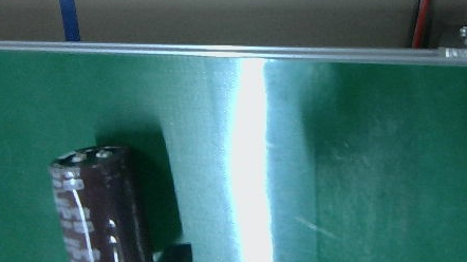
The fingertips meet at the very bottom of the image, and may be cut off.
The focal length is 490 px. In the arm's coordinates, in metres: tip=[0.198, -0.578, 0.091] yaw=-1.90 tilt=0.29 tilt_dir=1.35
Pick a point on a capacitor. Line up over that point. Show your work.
Capacitor: at (104, 227)
Spot straight below the gripper: (352, 221)
Gap right in the picture ≈ -0.095 m
Gap up in the picture ≈ -0.005 m
Picture right, in the arm's axes = (cos(yaw), sin(yaw)) = (cos(-1.90), sin(-1.90)) = (-0.323, -0.946)
Picture up, in the arm's axes = (-sin(yaw), cos(yaw)) = (0.946, -0.323)
Move = gap right * picture right + gap up * picture up = -0.095 * (-0.323, -0.946) + (-0.005) * (0.946, -0.323) = (0.026, 0.091) m
Target = tip + move = (0.198, -0.578) + (0.026, 0.091) = (0.224, -0.487) m
Length of the move = sqrt(0.026^2 + 0.091^2) = 0.095 m
Lined up to begin with (within 0.02 m)? 0.095 >= 0.02, so no
